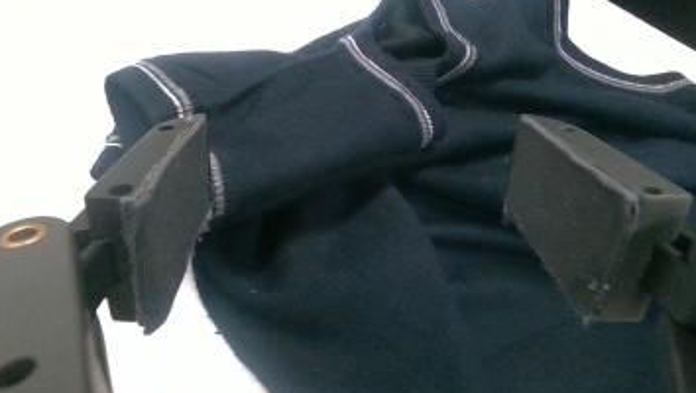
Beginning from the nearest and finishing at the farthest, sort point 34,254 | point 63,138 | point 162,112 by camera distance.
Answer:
point 34,254 → point 162,112 → point 63,138

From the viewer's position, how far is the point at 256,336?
0.656ft

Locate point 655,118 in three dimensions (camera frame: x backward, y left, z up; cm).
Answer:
(-29.8, -21.2, 5.4)

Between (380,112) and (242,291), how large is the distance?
11.8cm

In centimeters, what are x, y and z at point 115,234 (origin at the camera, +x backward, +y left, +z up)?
(-7.3, 4.1, -0.7)

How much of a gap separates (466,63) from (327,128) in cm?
12.6

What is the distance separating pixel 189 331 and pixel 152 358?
0.063ft

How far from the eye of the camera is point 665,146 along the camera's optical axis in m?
0.294

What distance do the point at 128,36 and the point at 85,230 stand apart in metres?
0.285

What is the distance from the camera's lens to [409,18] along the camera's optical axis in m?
0.333

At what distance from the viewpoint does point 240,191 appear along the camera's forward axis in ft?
0.664

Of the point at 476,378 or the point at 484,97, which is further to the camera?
the point at 484,97

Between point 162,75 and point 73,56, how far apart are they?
0.356ft

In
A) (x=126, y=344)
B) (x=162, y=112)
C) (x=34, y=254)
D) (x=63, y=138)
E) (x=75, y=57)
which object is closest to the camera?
(x=34, y=254)

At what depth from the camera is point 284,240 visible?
221 millimetres

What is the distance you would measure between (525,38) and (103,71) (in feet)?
1.012

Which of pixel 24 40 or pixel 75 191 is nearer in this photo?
pixel 75 191

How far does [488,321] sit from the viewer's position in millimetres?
221

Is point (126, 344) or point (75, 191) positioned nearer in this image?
point (126, 344)

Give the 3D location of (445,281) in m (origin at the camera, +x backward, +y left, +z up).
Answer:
(-0.221, -0.050, -0.044)

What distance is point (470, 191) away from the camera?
0.254m

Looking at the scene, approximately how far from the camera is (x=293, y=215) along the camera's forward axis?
0.751 ft

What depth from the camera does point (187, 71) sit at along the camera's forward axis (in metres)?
0.235
